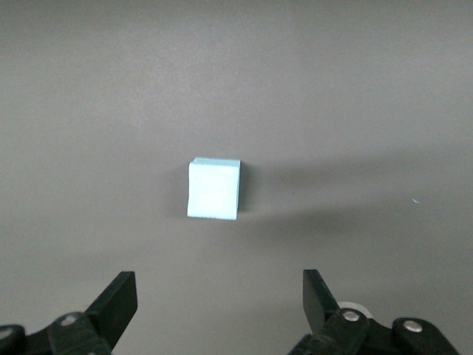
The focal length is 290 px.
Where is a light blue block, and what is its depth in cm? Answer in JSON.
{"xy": [214, 177], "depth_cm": 32.5}
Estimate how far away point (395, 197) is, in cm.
37.8
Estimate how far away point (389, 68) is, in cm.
34.7
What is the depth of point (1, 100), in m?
0.371
